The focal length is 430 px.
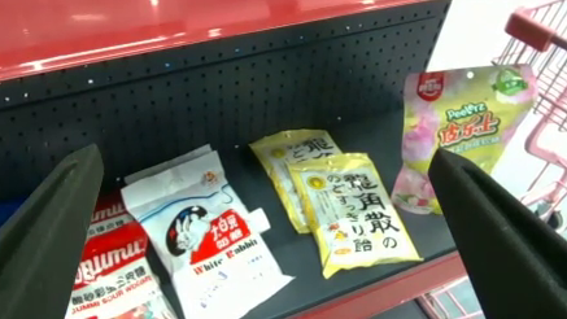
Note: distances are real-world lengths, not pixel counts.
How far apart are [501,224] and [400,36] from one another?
2.147 feet

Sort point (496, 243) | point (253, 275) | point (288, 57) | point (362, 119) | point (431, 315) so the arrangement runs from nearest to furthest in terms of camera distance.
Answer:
point (496, 243) → point (253, 275) → point (288, 57) → point (362, 119) → point (431, 315)

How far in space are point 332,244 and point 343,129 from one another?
0.860 ft

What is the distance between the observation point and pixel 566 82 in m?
0.625

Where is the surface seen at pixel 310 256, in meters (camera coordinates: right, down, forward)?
(0.035, 0.128, 0.559)

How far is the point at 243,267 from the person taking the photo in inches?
20.01

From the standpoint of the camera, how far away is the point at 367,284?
0.545m

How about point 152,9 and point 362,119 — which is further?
point 362,119

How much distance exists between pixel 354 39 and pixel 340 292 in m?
0.374

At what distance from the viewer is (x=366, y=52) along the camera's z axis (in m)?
0.695

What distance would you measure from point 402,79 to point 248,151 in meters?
0.303

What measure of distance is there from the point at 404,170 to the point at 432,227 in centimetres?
9.4

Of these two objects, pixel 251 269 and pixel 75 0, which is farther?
pixel 251 269

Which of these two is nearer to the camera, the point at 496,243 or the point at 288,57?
the point at 496,243

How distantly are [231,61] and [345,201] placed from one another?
250 millimetres

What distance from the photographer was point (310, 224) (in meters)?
0.579

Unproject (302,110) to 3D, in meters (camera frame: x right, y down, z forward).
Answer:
(0.030, -0.078, 0.707)

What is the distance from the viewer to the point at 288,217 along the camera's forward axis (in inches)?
23.63

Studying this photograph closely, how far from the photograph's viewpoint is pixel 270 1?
0.647 ft

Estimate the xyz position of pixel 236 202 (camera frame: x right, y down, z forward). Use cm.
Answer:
(-6.2, 5.8, 55.4)

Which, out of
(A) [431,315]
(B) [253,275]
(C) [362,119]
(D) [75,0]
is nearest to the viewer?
(D) [75,0]

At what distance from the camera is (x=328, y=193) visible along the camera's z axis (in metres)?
0.606

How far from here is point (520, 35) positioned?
63.8cm
